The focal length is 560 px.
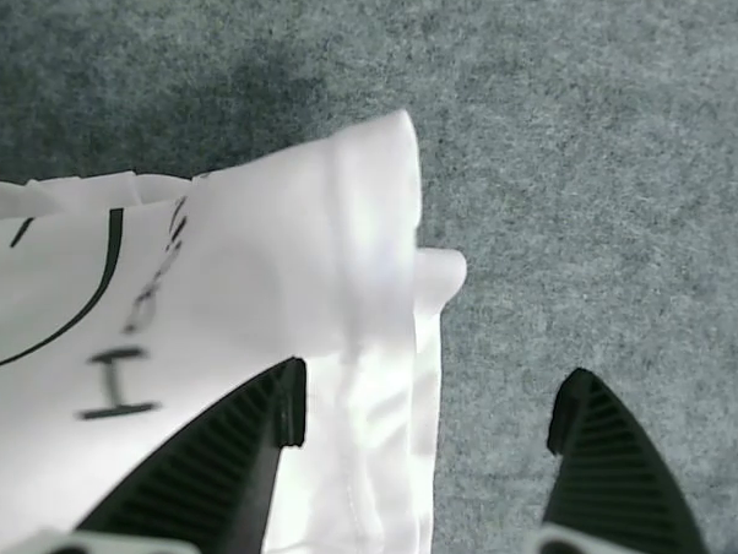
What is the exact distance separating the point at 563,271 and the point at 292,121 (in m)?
0.11

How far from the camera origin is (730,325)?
0.21m

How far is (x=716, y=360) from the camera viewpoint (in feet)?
0.69

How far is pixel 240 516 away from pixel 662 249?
180 millimetres

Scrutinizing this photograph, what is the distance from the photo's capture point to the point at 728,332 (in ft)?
0.69

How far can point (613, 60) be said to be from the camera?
0.20m

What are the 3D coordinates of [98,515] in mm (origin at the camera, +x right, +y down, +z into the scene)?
(-38, 34, 79)

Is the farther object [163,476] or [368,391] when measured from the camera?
[368,391]

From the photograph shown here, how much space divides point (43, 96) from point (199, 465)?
149mm

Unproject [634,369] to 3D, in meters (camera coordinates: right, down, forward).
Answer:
(0.098, 0.034, 0.208)

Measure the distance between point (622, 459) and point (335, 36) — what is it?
0.16m

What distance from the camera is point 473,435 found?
0.20 m

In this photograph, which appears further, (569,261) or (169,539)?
(569,261)

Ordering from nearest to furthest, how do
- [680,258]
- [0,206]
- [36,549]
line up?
[36,549] < [0,206] < [680,258]

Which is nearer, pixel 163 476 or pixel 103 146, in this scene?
pixel 163 476

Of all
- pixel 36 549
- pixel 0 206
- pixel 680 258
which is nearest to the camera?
pixel 36 549

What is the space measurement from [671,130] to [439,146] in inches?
3.33

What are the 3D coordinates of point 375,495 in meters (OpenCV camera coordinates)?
(0.002, 0.077, 0.198)

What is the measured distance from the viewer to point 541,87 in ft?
0.64

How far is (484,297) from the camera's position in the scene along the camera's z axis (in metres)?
0.20

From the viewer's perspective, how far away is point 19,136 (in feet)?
0.59

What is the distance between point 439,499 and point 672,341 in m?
0.10

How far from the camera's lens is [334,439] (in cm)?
19.3
